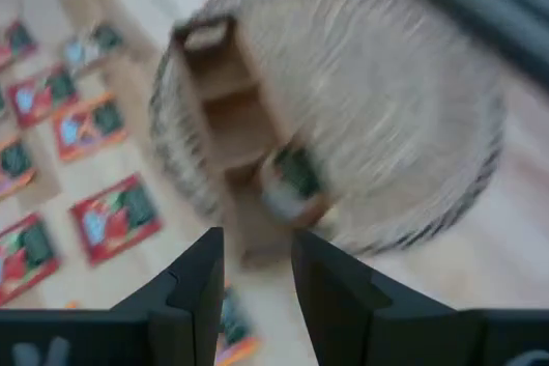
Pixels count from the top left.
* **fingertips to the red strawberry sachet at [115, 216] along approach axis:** 199 mm
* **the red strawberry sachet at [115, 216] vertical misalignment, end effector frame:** down: 91 mm
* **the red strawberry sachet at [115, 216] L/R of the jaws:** left
